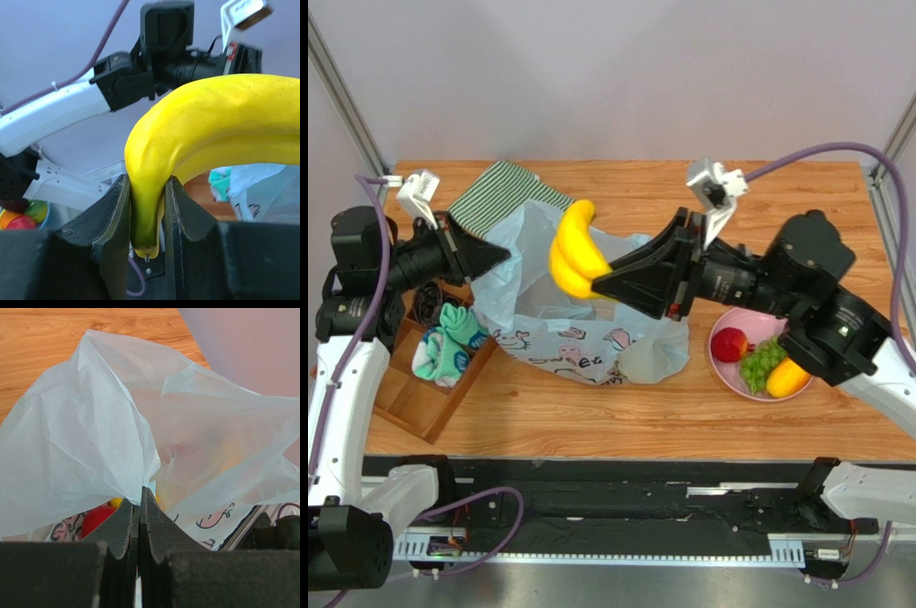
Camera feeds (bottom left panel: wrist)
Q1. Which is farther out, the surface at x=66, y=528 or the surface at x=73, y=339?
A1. Comparing how far the surface at x=66, y=528 and the surface at x=73, y=339 are from the camera, the farther is the surface at x=73, y=339.

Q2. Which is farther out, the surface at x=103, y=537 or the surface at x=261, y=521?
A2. Comparing how far the surface at x=103, y=537 and the surface at x=261, y=521 are from the camera, the farther is the surface at x=261, y=521.

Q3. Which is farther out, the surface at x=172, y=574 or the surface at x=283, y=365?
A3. Comparing how far the surface at x=172, y=574 and the surface at x=283, y=365 are from the camera, the farther is the surface at x=283, y=365.

